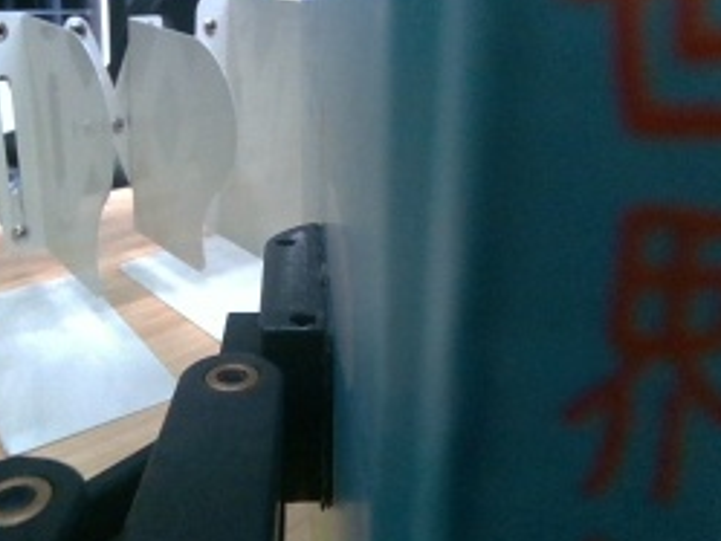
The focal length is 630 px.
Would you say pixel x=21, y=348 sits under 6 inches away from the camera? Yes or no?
No
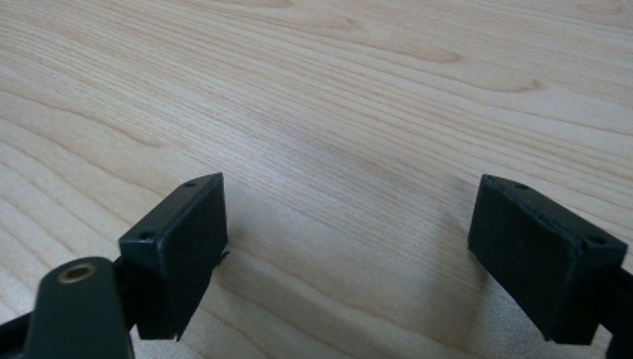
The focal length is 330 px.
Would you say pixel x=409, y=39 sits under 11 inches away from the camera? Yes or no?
Yes
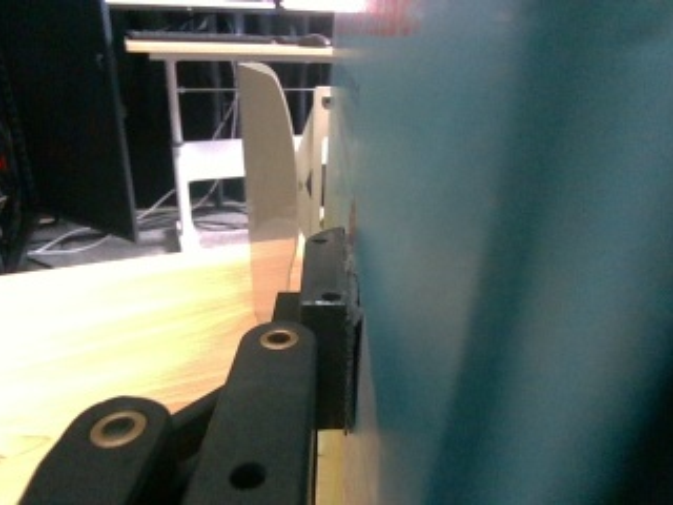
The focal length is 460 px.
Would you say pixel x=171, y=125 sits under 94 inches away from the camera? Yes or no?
Yes
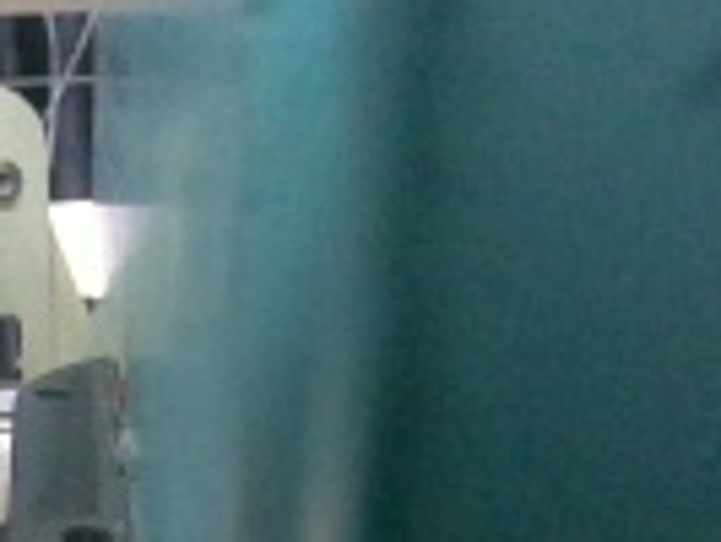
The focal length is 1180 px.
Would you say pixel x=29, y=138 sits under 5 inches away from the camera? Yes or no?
No
